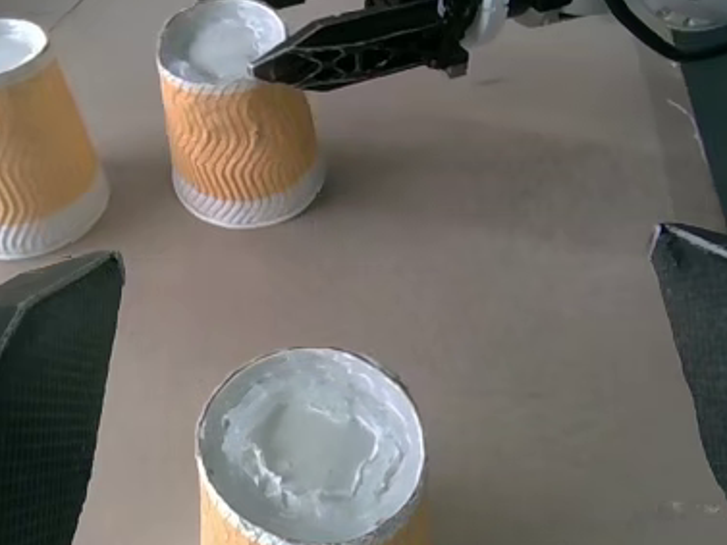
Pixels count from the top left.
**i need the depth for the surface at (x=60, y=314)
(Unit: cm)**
Approximately 7.9 cm.

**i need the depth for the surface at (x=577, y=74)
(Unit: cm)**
Approximately 45.1 cm.

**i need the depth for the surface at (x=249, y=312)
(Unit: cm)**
Approximately 30.6 cm.

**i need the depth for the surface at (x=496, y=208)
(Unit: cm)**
Approximately 36.1 cm.

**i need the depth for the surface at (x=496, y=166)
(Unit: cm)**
Approximately 38.5 cm.

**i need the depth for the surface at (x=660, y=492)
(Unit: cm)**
Approximately 26.0 cm.

